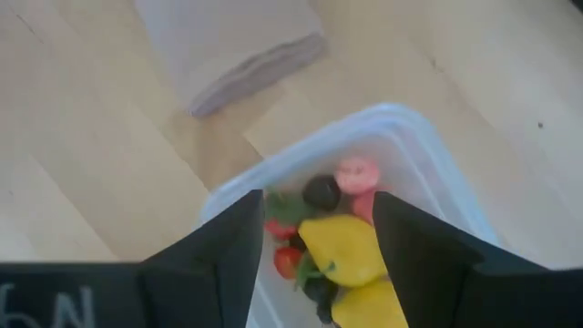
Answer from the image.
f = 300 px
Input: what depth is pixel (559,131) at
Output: Around 196 millimeters
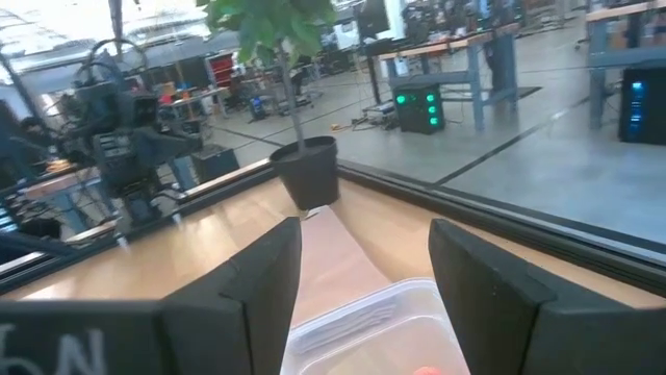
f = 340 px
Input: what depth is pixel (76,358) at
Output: Around 36 millimeters
